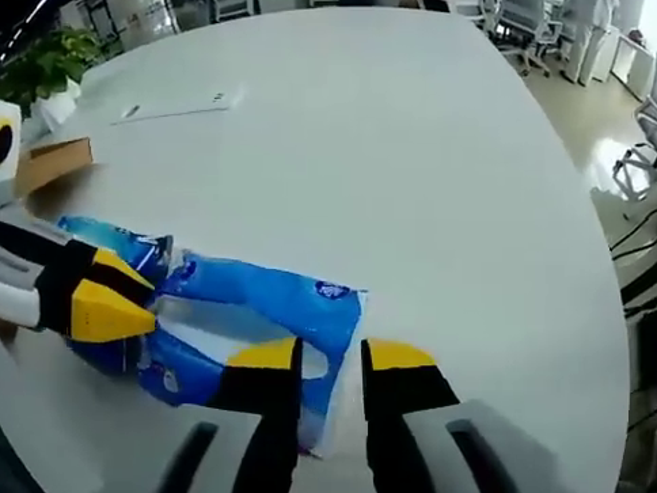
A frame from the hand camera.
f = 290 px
Which is at less depth: the spot at pixel (479, 90) or the table seen at (437, 163)? Format: JSON
=> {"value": "table seen at (437, 163)"}
Can you tell me which is farther away, the spot at pixel (208, 12) or the spot at pixel (528, 154)? Format: JSON
=> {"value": "spot at pixel (208, 12)"}
I need to know: is the spot at pixel (226, 45) nearer the camera than the spot at pixel (485, 143) is? Format: JSON
=> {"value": false}
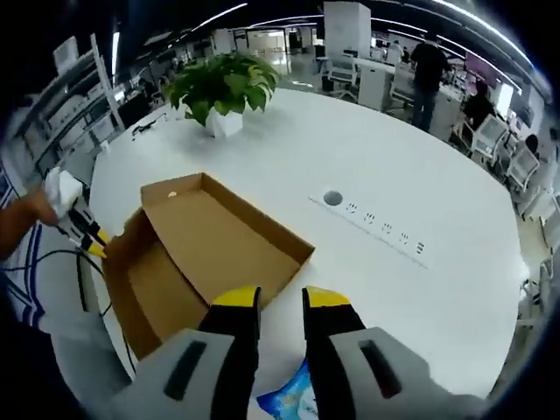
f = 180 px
Which is at less depth: the box seen at (201, 259) or the potted plant seen at (219, 87)? Format: JSON
=> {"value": "box"}
Can you tell me which is farther away, the spot at pixel (418, 142) or the white power strip seen at (376, 232)? Format: JSON
=> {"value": "spot at pixel (418, 142)"}
I need to know: is the spot at pixel (280, 339) nearer the camera than the spot at pixel (213, 66) is? Format: JSON
=> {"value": true}
